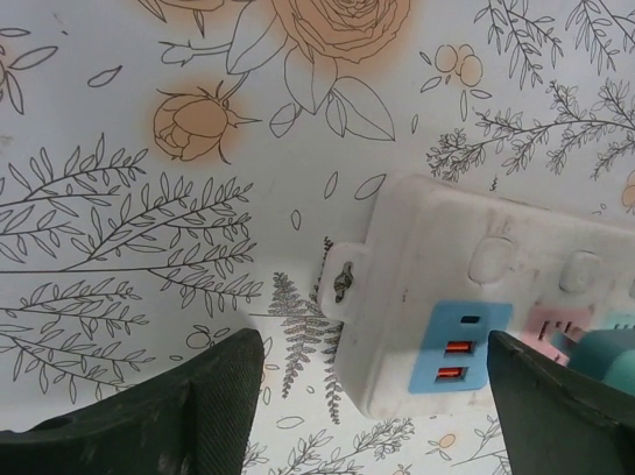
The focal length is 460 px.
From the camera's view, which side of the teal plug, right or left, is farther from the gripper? Right.
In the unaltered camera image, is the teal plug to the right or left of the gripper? Right.
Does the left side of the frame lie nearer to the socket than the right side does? No.
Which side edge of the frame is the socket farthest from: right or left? Left.
